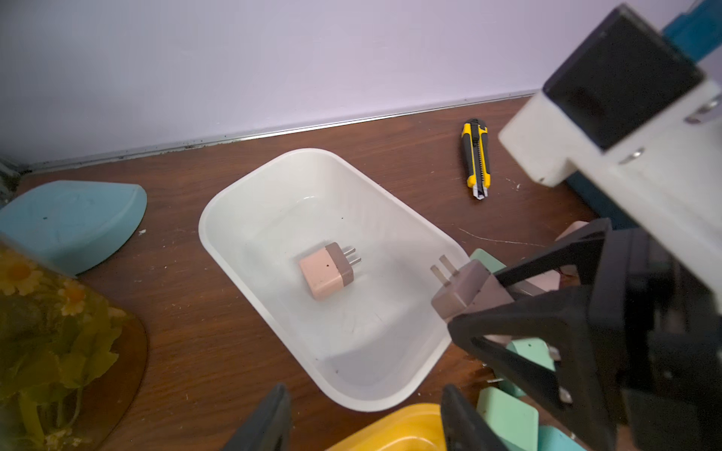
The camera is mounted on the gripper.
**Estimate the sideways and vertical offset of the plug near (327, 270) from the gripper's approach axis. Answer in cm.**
left by 3.4 centimetres, down by 4.9 centimetres

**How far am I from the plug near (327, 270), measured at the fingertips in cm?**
16.7 centimetres

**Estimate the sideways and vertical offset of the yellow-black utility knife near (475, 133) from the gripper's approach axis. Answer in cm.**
right by 17.7 centimetres, up by 5.5 centimetres

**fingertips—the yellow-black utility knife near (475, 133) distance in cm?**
40.5 centimetres

